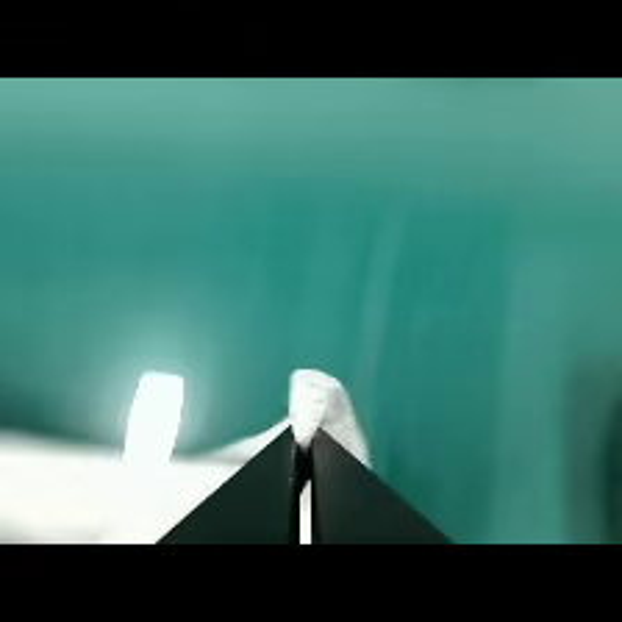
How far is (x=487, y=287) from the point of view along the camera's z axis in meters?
0.460

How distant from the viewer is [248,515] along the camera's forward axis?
0.374 feet

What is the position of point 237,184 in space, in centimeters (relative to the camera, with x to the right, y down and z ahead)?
(-2.5, -12.6, 49.8)

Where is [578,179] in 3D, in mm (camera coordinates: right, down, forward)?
(225, -121, 465)

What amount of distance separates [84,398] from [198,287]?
12.2 centimetres

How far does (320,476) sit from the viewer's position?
0.133 metres

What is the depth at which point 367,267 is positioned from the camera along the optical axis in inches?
18.66

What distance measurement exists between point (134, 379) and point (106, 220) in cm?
13.1

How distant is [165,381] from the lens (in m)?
0.483

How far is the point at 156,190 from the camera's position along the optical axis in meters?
0.507

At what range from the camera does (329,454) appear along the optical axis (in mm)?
144

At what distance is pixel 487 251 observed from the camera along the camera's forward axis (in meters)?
0.464

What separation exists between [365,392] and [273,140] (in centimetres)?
21.2

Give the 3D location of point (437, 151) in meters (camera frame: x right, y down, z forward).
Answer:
(0.127, -0.147, 0.483)

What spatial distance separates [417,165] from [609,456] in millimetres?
248

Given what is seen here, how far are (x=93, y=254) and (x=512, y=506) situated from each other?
1.197ft

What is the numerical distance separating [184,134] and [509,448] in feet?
1.134

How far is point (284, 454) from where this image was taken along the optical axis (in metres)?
0.145
